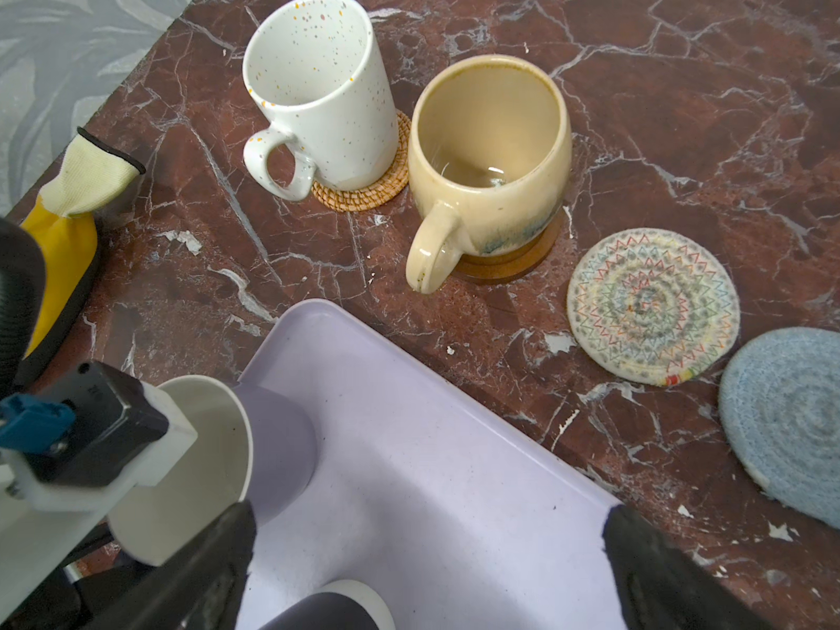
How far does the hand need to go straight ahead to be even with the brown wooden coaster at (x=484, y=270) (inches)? 7.5 inches
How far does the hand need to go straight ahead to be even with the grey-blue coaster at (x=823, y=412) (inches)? 4.2 inches
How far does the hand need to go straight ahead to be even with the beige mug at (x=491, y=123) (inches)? 8.2 inches
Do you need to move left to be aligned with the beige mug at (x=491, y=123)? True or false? false
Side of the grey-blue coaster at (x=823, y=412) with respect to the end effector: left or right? right
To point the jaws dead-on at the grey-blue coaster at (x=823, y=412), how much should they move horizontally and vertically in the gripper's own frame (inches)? 9.4 inches right; 2.1 inches down
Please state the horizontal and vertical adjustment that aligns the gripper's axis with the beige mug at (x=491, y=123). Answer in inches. 1.7 inches right; 3.6 inches up
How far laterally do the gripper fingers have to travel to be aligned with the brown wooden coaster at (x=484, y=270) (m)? 0.042 meters right
